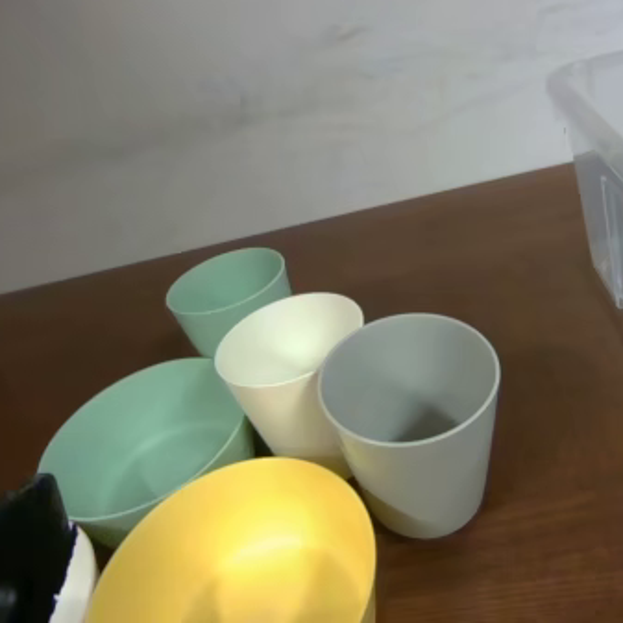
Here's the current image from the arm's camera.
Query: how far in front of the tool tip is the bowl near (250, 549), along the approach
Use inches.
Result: Looks like 5.3in.
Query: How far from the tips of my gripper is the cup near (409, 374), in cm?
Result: It measures 19.6cm.
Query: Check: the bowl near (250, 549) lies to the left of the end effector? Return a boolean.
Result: true
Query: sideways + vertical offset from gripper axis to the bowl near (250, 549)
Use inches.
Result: It's 2.1in left and 6.6in down in the gripper's frame.
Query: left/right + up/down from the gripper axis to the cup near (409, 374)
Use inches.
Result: The alignment correction needed for the cup near (409, 374) in the gripper's frame is 0.9in right and 3.6in down.
